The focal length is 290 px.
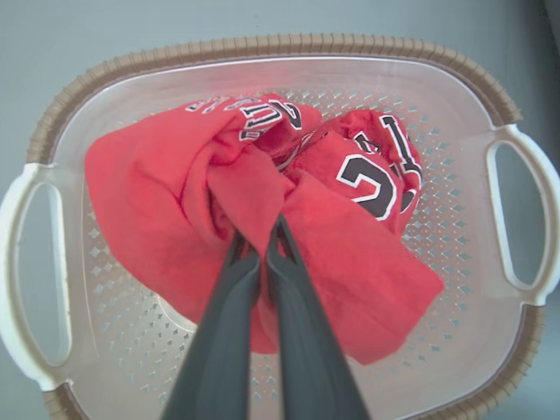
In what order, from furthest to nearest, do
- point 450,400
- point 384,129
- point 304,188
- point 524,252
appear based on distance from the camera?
point 524,252, point 384,129, point 450,400, point 304,188

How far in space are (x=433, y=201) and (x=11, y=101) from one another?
1.480ft

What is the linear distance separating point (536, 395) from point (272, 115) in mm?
472

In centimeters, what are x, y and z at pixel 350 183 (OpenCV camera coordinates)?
(4.6, -1.7, 18.5)

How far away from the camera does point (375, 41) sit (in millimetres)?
172

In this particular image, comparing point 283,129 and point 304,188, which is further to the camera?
point 283,129

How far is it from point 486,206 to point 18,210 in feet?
0.92

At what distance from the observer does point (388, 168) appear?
0.20m

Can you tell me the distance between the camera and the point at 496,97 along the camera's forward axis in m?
0.18

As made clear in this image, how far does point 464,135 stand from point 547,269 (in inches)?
4.00

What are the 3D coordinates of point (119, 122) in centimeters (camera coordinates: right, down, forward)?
(-10.3, -5.7, 17.8)

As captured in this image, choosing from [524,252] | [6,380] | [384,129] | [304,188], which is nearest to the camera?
[304,188]

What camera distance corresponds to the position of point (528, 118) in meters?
0.36

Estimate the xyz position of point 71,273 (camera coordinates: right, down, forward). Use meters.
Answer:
(-0.120, 0.037, 0.159)

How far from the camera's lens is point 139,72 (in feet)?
0.52

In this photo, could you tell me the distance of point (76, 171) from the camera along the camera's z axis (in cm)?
16.3

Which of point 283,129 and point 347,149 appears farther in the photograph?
point 347,149

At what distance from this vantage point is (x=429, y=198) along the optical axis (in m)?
0.25

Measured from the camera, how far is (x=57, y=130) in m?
0.15

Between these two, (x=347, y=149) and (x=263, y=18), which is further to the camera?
(x=263, y=18)

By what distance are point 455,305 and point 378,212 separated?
0.11 m

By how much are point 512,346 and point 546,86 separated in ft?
1.21

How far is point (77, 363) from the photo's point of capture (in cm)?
15.1
